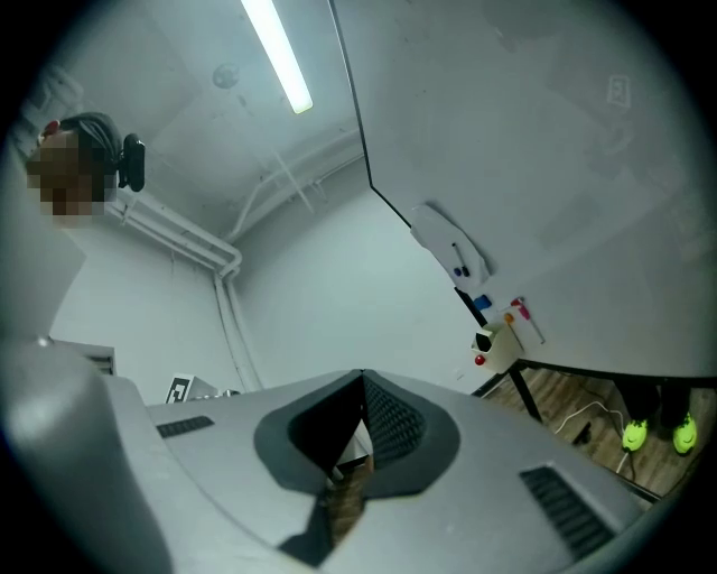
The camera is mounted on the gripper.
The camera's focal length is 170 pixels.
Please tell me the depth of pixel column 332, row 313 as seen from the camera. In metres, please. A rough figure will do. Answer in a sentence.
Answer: Relative to the camera, pixel column 332, row 313 sits at a depth of 1.78 metres.
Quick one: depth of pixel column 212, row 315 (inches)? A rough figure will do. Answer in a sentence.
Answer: Seen from the camera, pixel column 212, row 315 lies at a depth of 58 inches.
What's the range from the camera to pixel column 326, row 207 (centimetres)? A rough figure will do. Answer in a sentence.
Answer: Measured from the camera, pixel column 326, row 207 is 225 centimetres away.
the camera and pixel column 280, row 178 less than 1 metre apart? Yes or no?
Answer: no
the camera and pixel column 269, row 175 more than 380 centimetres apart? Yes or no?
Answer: no
